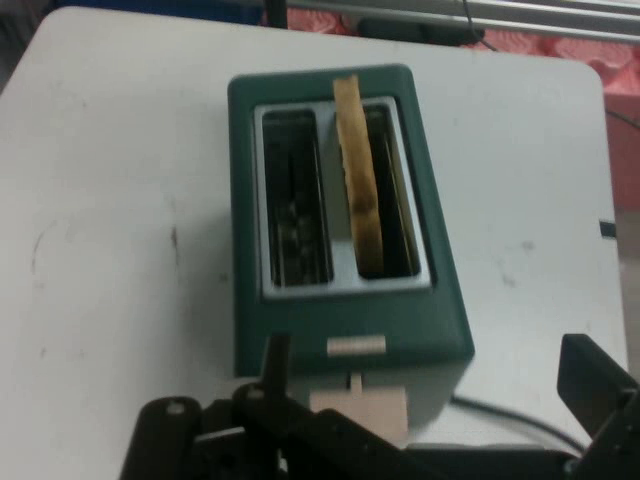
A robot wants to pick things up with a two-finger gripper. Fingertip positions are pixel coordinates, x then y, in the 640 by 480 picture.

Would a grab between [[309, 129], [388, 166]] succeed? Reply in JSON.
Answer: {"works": true}

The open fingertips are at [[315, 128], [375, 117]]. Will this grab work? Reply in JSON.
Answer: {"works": true}

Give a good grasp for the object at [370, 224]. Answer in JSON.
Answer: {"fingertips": [[318, 163], [382, 155]]}

